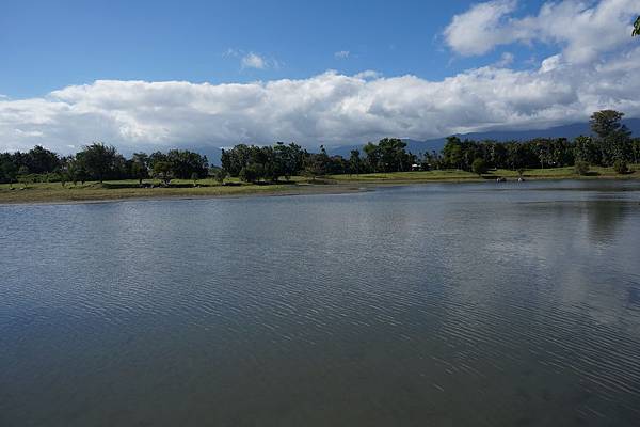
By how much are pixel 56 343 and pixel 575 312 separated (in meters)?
15.9

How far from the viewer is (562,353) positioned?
11758mm

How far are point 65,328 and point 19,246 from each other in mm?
21684

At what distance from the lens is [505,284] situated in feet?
60.9

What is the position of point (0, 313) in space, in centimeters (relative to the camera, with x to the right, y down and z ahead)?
(-1127, 352, 1652)

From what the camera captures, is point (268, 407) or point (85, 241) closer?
point (268, 407)

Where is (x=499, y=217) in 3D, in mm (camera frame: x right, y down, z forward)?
(16350, 340, 42594)

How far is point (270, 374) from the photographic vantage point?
36.4ft

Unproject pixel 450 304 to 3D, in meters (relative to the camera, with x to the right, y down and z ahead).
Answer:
(4.46, 3.11, 15.99)

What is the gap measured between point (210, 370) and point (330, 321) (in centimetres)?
440

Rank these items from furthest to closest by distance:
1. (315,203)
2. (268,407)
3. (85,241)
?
(315,203)
(85,241)
(268,407)

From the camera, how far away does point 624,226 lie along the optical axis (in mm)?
34250

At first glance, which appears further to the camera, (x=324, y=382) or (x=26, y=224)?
(x=26, y=224)

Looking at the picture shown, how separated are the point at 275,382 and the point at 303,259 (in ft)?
45.7

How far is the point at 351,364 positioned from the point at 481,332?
14.1 feet

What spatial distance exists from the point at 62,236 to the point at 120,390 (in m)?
30.5

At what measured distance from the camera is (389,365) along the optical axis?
11352mm

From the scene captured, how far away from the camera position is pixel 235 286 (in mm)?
19266

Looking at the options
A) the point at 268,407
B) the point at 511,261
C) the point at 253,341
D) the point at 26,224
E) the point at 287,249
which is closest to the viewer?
the point at 268,407

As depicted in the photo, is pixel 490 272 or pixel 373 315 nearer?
pixel 373 315

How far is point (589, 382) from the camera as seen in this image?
10219mm

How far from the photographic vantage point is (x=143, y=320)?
50.0ft

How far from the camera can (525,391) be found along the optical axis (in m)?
9.93
